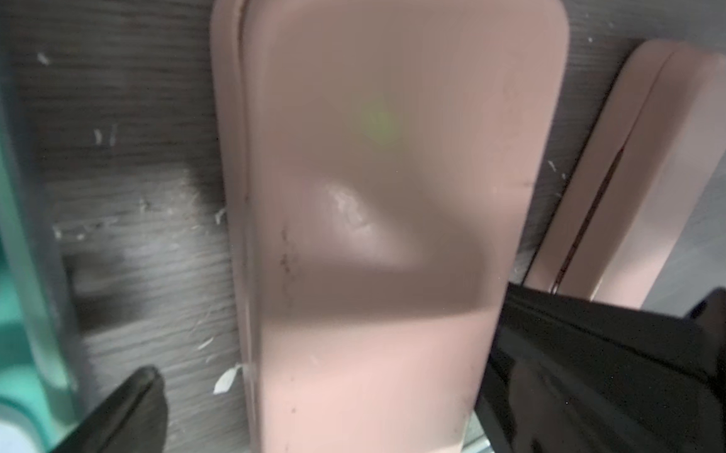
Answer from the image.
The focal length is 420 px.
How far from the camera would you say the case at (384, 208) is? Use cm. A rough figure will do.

8

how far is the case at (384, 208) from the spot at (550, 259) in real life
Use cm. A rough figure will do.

15

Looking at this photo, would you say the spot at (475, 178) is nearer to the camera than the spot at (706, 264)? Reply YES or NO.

YES

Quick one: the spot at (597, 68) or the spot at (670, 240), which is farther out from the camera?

spot at (670, 240)

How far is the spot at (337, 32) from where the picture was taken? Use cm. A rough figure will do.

6

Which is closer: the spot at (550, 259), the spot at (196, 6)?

spot at (196, 6)

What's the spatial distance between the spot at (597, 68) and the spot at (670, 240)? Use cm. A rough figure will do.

10

